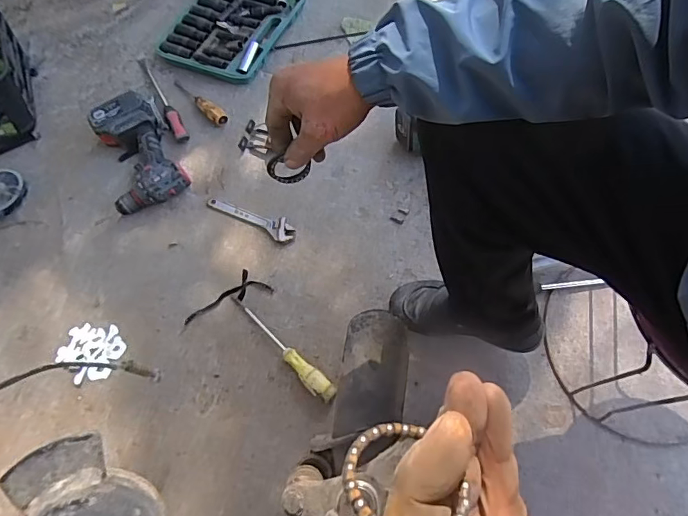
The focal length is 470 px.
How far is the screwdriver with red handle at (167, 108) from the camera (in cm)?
105.4
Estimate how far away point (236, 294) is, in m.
0.849
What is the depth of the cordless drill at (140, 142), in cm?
95.8
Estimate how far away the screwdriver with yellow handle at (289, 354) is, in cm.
78.8
